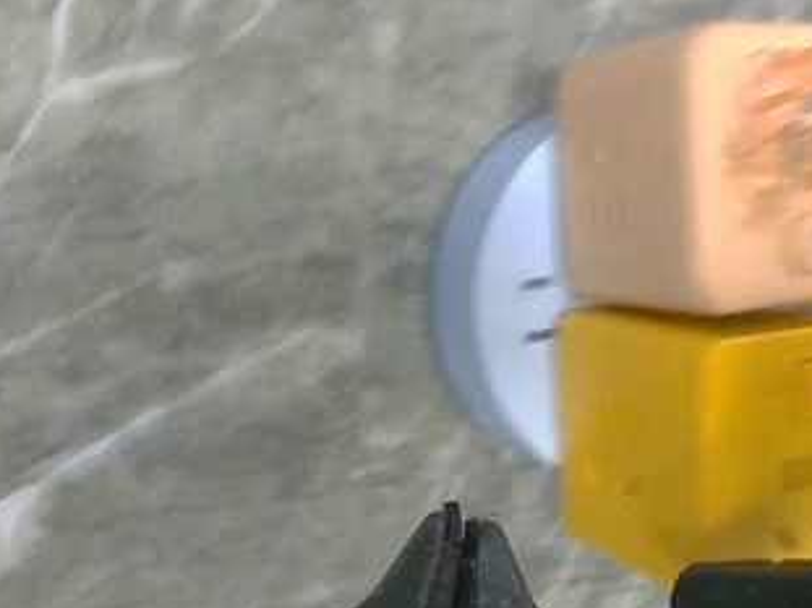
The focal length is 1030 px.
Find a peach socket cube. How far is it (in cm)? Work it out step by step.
Pixel: (729, 150)
Opposite edges: (731, 24), (731, 311)
Size in the image = 311 − 24 = 287 px
True size ≈ 5.4 cm
Depth = focal length × true size / size in the image = 1030 × 5.4 / 287 = 19.4 cm
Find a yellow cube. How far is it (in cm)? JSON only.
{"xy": [748, 437], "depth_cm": 20.9}
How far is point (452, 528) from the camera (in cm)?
13.7
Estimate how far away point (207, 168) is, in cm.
23.1
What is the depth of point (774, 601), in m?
0.171
